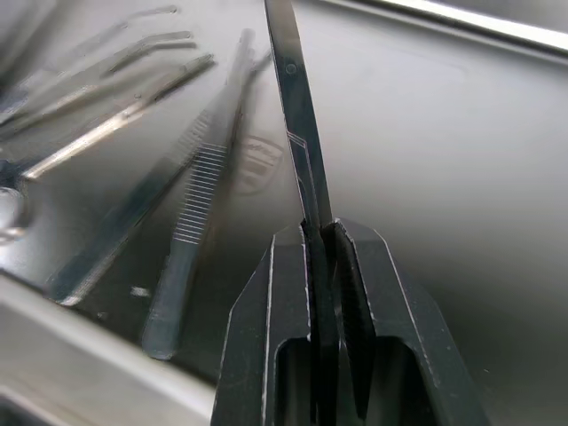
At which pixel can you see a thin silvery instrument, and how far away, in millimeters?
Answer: [298, 115], 100 millimetres
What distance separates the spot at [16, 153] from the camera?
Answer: 152 millimetres
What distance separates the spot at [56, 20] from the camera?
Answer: 166 millimetres
